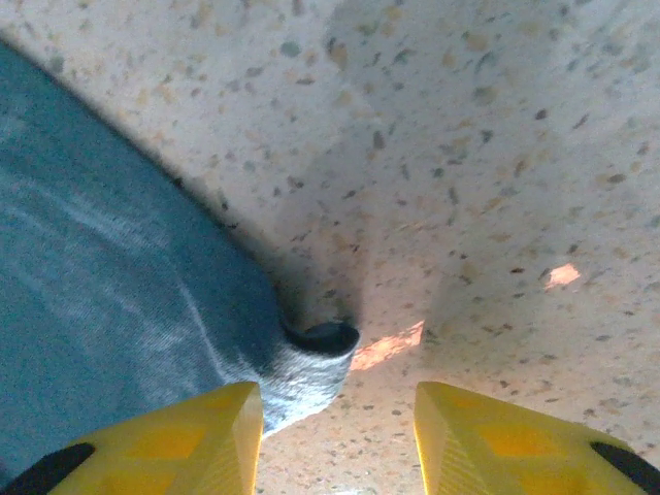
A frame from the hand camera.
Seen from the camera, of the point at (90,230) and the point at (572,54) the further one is the point at (90,230).
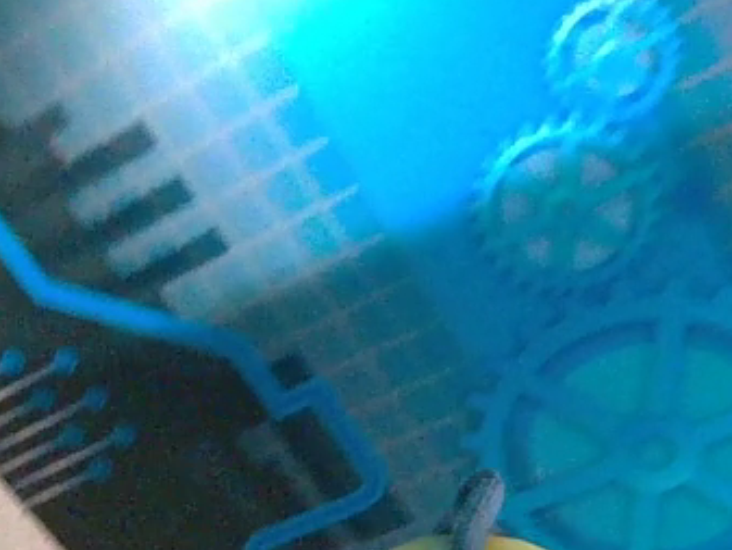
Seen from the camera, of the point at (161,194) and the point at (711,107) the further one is the point at (161,194).
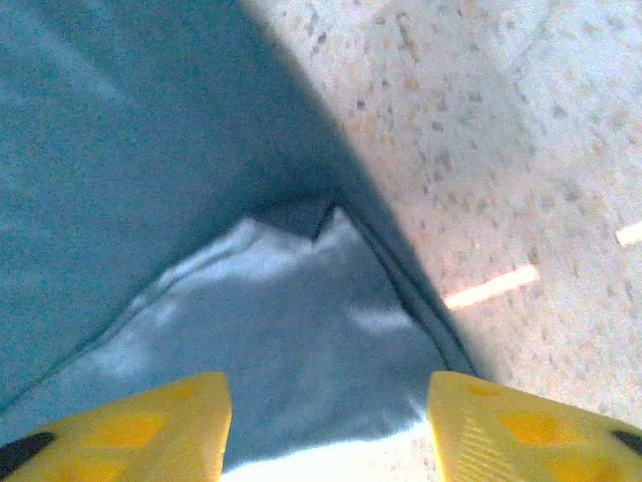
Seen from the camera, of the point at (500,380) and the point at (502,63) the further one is the point at (500,380).
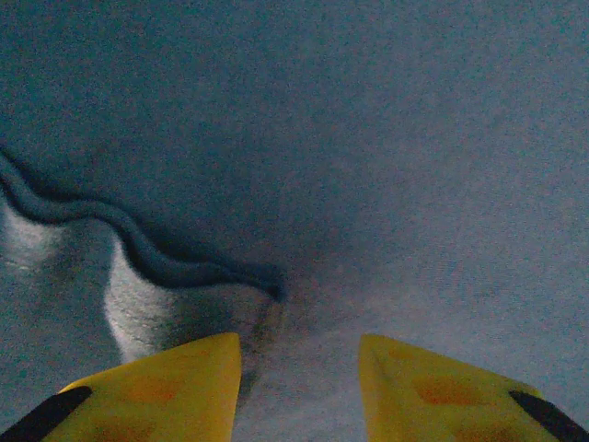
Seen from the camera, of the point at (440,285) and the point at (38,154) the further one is the point at (440,285).
